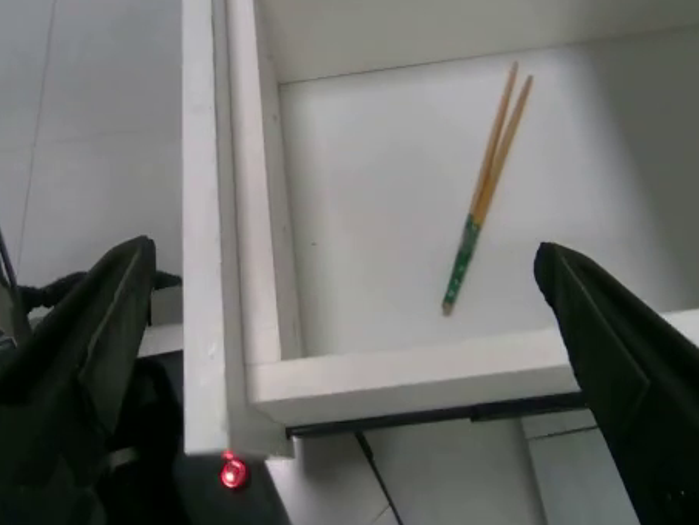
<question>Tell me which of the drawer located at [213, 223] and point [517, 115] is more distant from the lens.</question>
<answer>point [517, 115]</answer>
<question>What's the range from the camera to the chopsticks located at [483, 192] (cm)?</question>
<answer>41.2cm</answer>
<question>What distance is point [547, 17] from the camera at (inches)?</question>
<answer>17.3in</answer>
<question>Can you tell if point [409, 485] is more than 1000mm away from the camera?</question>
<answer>no</answer>
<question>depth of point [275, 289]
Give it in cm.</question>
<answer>27.1cm</answer>
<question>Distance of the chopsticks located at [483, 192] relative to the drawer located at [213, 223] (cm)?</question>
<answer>24.6cm</answer>
